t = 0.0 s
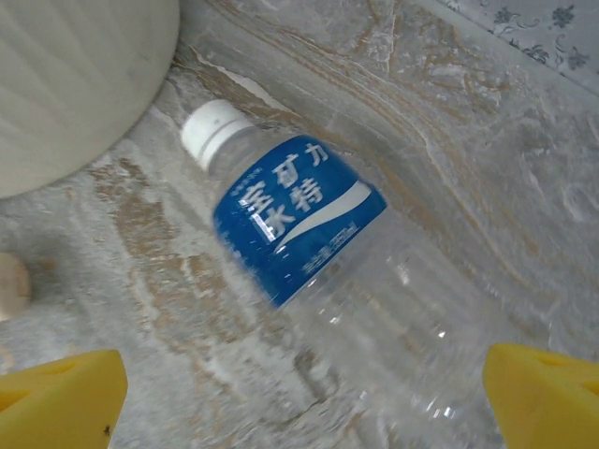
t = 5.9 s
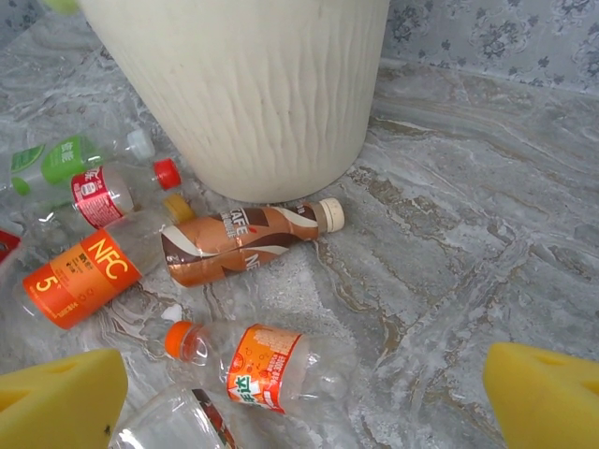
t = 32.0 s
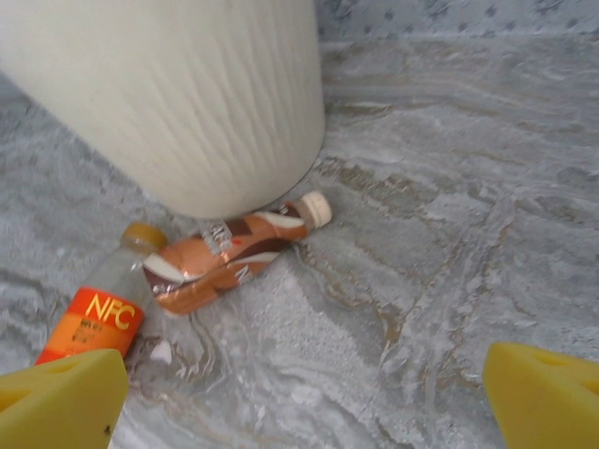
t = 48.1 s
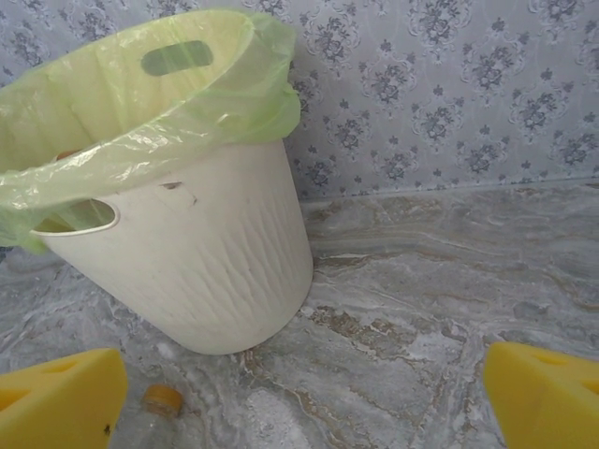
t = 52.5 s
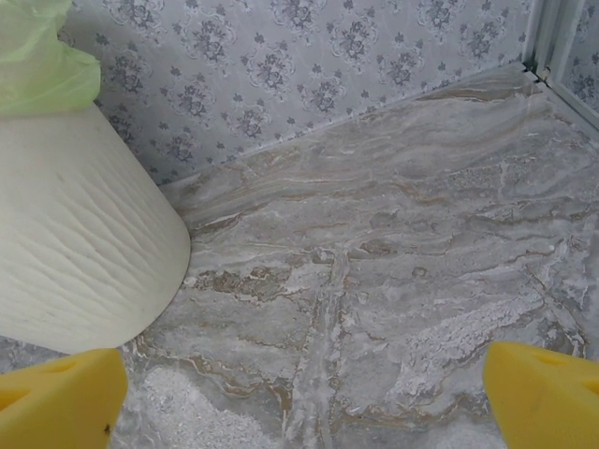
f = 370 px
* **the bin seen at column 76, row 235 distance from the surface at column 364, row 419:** 29.0 cm
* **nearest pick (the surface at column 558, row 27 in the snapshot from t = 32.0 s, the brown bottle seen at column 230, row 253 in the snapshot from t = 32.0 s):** The brown bottle seen at column 230, row 253 in the snapshot from t = 32.0 s
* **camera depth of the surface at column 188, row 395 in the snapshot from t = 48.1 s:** 41.1 cm
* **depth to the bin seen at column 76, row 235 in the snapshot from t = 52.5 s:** 30.9 cm
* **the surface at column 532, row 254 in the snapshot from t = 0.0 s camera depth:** 19.5 cm
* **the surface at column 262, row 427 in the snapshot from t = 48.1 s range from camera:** 36.8 cm
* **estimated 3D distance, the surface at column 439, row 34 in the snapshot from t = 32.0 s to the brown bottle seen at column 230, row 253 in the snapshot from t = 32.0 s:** 38.5 cm
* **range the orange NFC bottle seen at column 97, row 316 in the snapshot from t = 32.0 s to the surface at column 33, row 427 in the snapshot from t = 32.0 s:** 25.2 cm
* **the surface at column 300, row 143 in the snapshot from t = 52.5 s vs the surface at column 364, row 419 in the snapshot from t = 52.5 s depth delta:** 23.2 cm
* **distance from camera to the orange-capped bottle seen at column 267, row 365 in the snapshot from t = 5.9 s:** 25.7 cm
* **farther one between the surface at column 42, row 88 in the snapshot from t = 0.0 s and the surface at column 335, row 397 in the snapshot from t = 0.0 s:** The surface at column 335, row 397 in the snapshot from t = 0.0 s
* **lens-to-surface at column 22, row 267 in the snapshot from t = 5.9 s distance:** 38.0 cm
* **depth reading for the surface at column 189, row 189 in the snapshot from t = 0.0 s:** 20.0 cm
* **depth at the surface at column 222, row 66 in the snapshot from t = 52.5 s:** 47.3 cm
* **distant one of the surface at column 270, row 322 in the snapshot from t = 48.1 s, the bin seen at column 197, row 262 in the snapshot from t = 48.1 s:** The surface at column 270, row 322 in the snapshot from t = 48.1 s
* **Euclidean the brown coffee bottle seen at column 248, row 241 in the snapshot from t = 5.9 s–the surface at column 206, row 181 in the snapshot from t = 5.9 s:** 11.6 cm
